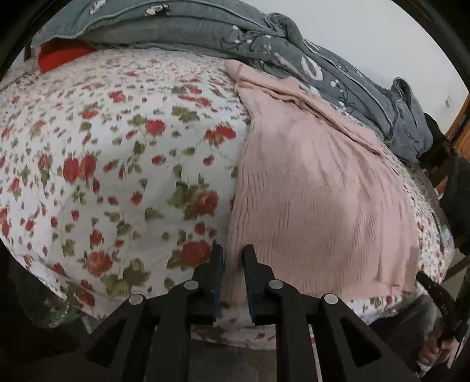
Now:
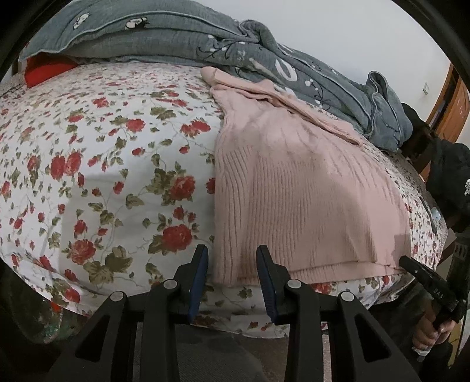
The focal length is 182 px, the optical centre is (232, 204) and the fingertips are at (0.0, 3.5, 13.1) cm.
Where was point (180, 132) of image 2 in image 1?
[204, 139]
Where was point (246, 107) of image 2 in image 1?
[273, 111]
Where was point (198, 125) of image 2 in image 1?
[222, 130]
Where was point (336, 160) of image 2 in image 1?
[358, 175]
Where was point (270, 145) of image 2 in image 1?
[295, 156]
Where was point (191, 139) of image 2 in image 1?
[215, 148]
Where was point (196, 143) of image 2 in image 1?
[221, 153]
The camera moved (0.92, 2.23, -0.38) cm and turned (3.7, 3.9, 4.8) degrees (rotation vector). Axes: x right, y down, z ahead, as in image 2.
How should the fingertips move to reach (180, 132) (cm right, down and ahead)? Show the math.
Same point in image 1: (204, 139)
Lens distortion: too large to triangulate
Estimated depth ≈ 15.1 cm
Right of the camera ≈ -4.7 cm
Down from the camera ≈ -6.5 cm
From the fingertips = (right, down, depth) - fingertips = (-4.7, -6.5, 15.1) - (0.0, 3.5, 13.1) = (-4.7, -10.0, 2.0) cm
Between the fingers? no
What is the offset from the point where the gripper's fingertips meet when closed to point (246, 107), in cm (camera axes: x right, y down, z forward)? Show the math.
Same point in image 1: (273, 111)
Lens distortion: large, but it mostly cancels out here
With the camera's turn undone = (273, 111) rotated by (-3.7, -3.9, -4.8) degrees = (252, 124)
Shift in y = 124 - 107 = 17 px
Pixels from centre = 124 - 204 = -80 px
Depth = (focal length × move down - pixels from centre × move ahead) / shift = (182 × 2.23 - (-80) × (-0.38)) / 17 = (405.86 - 30.4) / 17 = 375.46 / 17 = 22.1 cm
Right of the camera ≈ 2.0 cm
Down from the camera ≈ -13.1 cm
From the fingertips = (right, down, depth) - fingertips = (2.0, -13.1, 22.1) - (0.0, 3.5, 13.1) = (2.0, -16.6, 9.0) cm
Between the fingers? no
